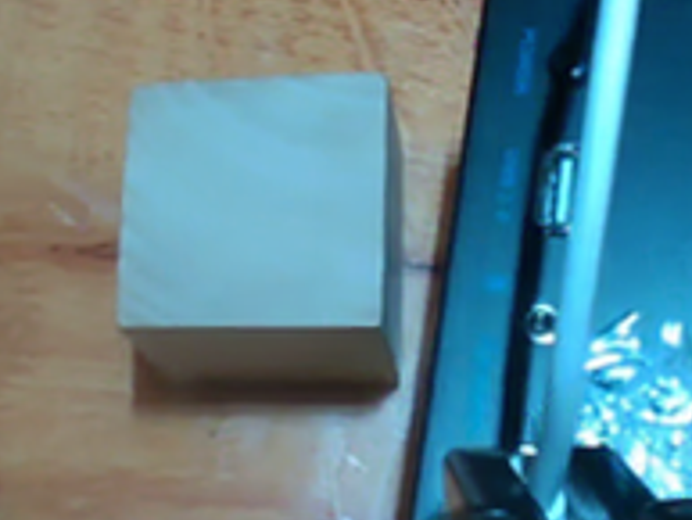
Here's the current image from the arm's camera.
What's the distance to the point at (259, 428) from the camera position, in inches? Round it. 13 inches
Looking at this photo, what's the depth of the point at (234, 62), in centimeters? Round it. 36 centimeters
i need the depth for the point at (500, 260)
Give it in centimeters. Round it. 25 centimeters
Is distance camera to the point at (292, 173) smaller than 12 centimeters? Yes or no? no
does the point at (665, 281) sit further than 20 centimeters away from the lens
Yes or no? yes
